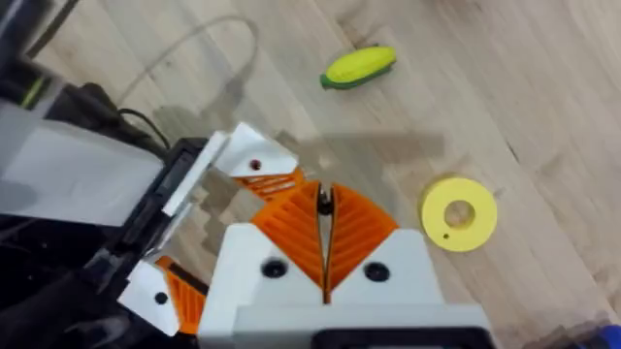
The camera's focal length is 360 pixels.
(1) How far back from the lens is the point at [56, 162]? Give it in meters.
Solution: 0.196 m
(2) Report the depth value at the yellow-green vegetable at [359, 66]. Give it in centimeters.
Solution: 39.8 cm
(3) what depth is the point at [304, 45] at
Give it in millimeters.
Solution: 430 mm
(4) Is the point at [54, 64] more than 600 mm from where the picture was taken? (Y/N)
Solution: N
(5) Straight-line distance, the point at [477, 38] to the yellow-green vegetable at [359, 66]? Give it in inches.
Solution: 5.9 in
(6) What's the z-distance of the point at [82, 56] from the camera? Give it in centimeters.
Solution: 44.3 cm
